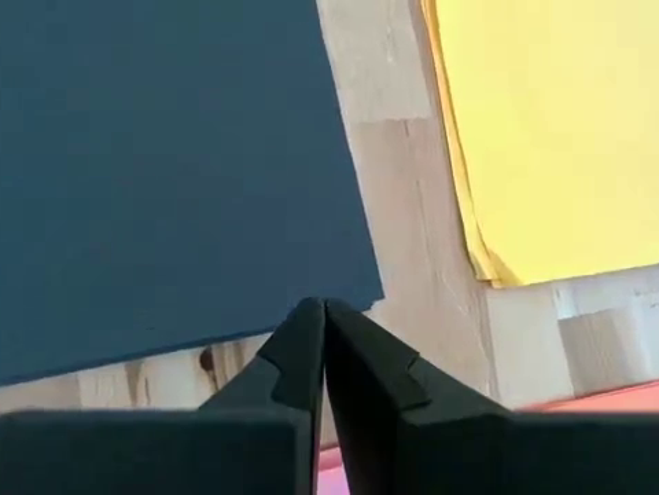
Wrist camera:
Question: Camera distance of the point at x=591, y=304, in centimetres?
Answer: 23.4 cm

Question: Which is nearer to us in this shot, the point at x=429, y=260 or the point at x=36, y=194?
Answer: The point at x=36, y=194

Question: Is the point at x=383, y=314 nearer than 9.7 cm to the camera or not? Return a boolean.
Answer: False

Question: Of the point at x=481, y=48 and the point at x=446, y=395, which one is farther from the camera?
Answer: The point at x=481, y=48

